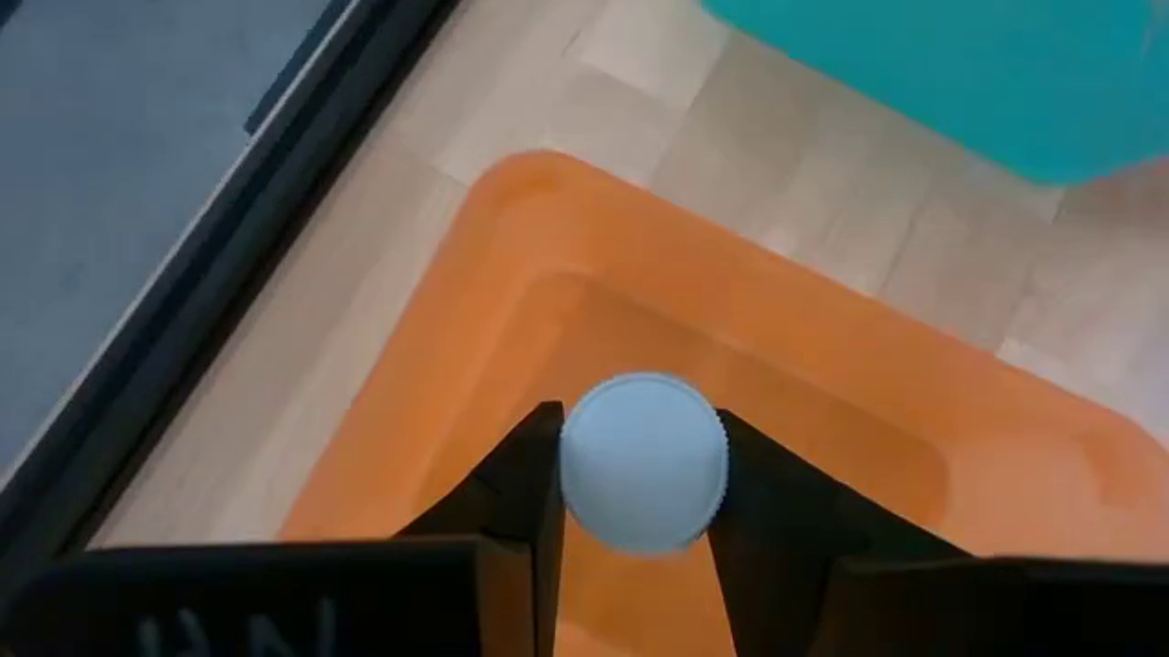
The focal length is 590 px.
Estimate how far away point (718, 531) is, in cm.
8.9
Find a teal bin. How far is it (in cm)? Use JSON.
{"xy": [1032, 75], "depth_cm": 17.9}
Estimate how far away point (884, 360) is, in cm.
20.4
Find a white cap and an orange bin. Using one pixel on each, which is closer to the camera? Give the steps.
White cap: at (643, 437), depth ≈ 8.7 cm
Orange bin: at (587, 285), depth ≈ 20.4 cm
Comparison: 8.7 < 20.4
Closer to the camera: white cap
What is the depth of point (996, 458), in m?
0.20
